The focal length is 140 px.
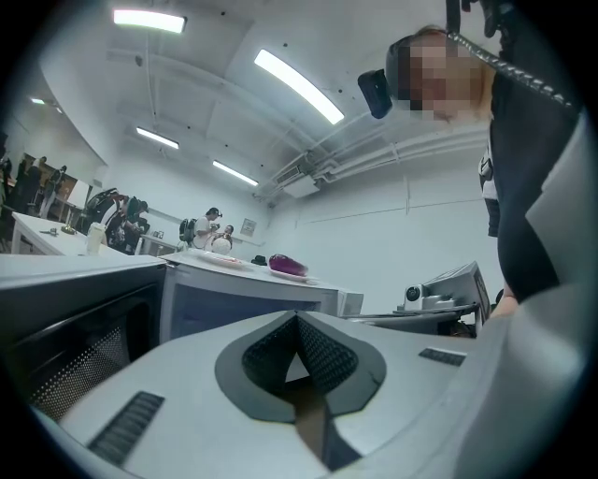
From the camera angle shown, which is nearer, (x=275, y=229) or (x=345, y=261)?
(x=345, y=261)

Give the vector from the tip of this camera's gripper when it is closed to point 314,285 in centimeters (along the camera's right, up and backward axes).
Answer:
(2.6, -4.6, -19.0)

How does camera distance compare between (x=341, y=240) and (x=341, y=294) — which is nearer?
(x=341, y=294)

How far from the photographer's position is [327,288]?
306 millimetres

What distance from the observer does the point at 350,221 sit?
2404 millimetres

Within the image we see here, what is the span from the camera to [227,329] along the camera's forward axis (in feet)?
0.228

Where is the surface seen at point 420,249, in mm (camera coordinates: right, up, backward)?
(1514, -108, -1435)

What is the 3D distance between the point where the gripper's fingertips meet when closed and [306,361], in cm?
4.3

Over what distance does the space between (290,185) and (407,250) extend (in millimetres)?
2698

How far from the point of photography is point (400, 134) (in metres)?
1.769

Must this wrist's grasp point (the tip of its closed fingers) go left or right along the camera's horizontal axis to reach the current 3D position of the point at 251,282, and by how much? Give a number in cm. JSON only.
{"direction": "left", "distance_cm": 8.4}

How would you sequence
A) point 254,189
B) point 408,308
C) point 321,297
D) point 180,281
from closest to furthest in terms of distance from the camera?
1. point 408,308
2. point 180,281
3. point 321,297
4. point 254,189

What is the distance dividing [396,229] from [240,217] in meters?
4.212

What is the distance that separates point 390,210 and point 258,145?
3042 mm

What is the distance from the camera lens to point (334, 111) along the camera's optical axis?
1.300 m

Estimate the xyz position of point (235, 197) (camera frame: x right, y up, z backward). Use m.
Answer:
(-2.029, 1.377, -4.216)

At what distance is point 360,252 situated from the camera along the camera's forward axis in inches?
82.06

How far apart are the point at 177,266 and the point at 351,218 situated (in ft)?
8.334

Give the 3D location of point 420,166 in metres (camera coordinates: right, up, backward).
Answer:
(1.910, 1.157, -1.657)

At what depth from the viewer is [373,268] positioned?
1.845 meters

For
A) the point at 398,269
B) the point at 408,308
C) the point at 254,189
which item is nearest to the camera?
the point at 408,308

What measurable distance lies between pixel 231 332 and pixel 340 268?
2.334 m

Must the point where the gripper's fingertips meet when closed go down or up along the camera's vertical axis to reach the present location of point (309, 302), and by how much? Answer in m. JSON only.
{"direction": "down", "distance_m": 0.083}

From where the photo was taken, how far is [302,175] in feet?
9.310

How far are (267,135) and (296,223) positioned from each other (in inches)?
85.52

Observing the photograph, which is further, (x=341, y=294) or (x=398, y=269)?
(x=398, y=269)

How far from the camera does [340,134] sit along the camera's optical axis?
2178 millimetres
